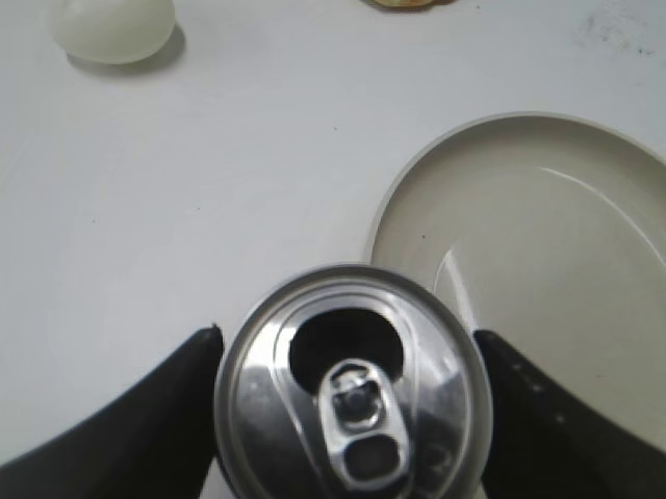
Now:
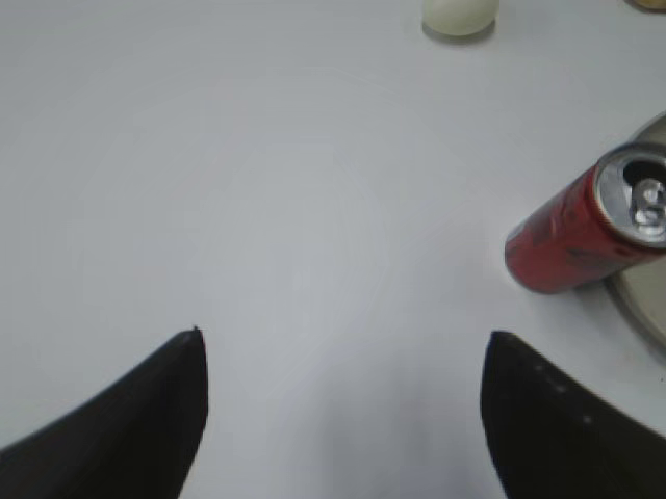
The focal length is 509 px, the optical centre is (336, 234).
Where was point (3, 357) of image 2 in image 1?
out of view
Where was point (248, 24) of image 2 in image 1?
out of view
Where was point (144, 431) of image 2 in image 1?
on the gripper
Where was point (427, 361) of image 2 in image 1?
out of view
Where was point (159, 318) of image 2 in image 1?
out of view
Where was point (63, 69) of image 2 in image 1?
out of view
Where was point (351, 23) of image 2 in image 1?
out of view
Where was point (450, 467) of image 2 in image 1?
out of view
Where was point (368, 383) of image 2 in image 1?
out of view
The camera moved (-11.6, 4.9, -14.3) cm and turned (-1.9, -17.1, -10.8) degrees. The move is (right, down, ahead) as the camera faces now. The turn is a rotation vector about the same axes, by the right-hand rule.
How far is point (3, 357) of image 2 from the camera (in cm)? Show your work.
In image 1: out of view, so can't triangulate
Depth ≈ 36.2 cm
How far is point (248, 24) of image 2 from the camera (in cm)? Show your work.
In image 1: out of view, so can't triangulate
Depth ≈ 43.6 cm
